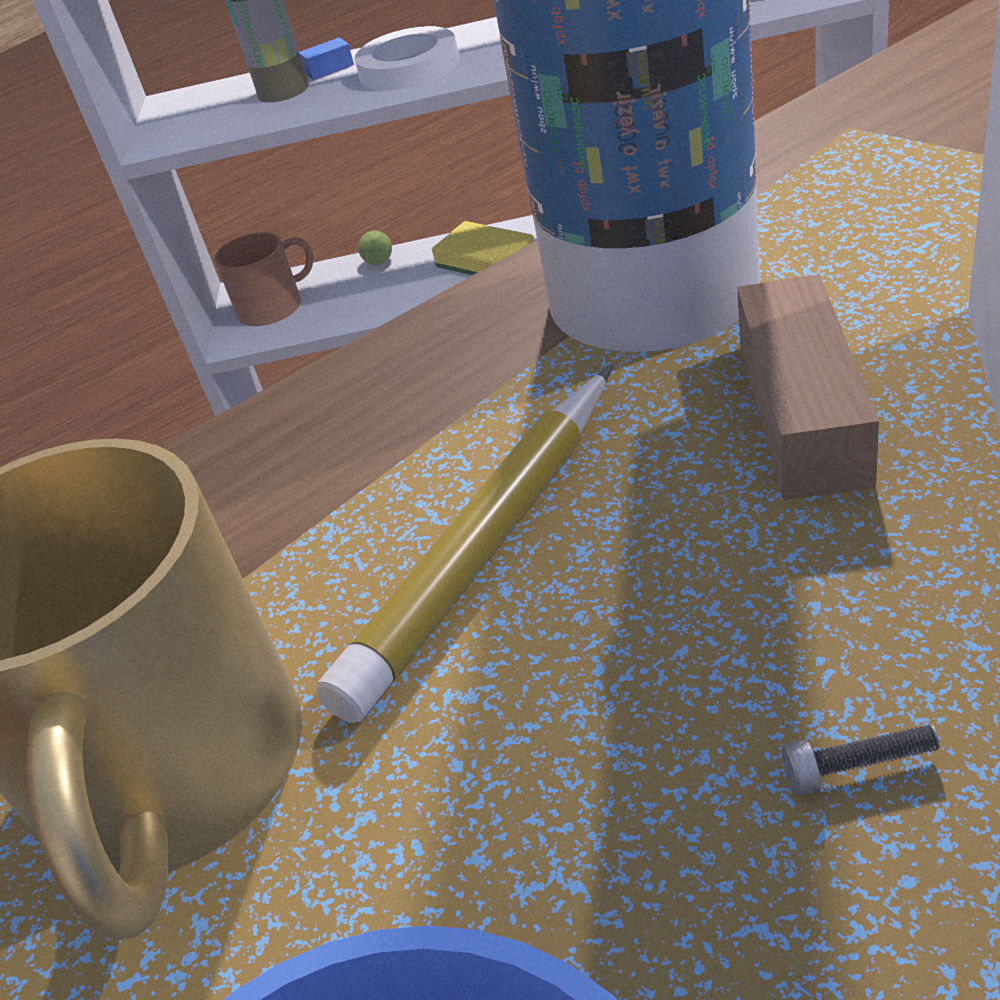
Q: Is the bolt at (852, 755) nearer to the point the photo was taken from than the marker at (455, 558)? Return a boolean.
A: true
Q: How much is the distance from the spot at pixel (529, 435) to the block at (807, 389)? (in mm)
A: 81 mm
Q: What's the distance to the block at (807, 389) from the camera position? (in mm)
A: 318 mm
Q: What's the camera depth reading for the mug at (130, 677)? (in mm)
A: 231 mm
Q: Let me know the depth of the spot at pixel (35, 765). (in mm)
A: 211 mm
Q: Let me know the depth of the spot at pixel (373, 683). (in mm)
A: 285 mm
